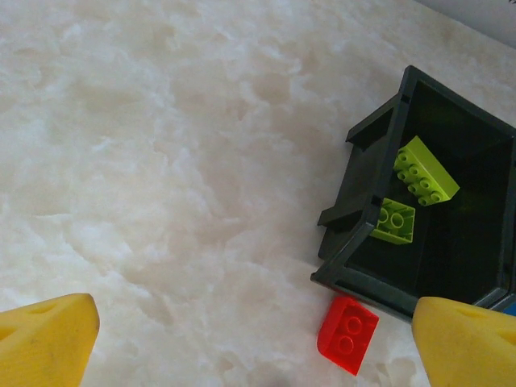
To get to the lime green lego near (418, 168), what vertical direction in the photo does the red lego near (348, 326) need to move in?
A: down
B: up
Answer: B
gripper needs to line up with the red lego near (348, 326) — move left or right?
A: right
B: left
Answer: A
Suppose the gripper extends 45 centimetres forward. Do the fingertips end up beyond the point level with the lime green lego near (418, 168)?
A: No
B: Yes
Answer: B
i'm wondering: would 4.6 centimetres forward take the fingertips past the red lego near (348, 326)?
A: Yes
B: No
Answer: B
